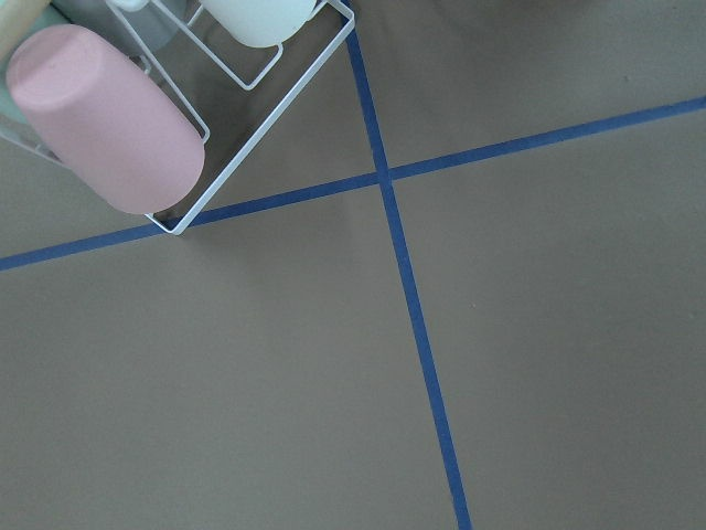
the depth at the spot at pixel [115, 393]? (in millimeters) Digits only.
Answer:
404
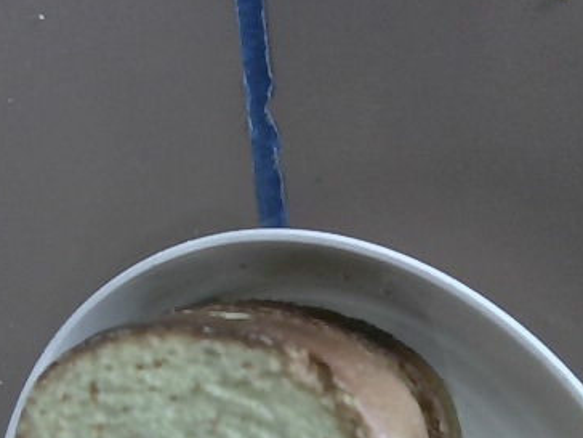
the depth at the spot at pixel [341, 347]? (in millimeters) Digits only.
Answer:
168
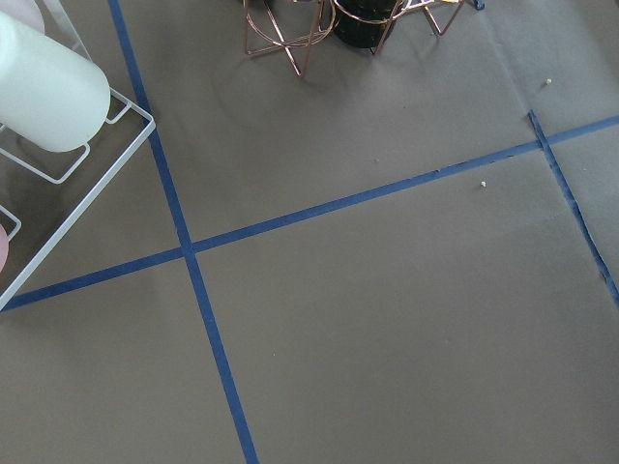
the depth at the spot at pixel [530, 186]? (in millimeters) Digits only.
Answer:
486
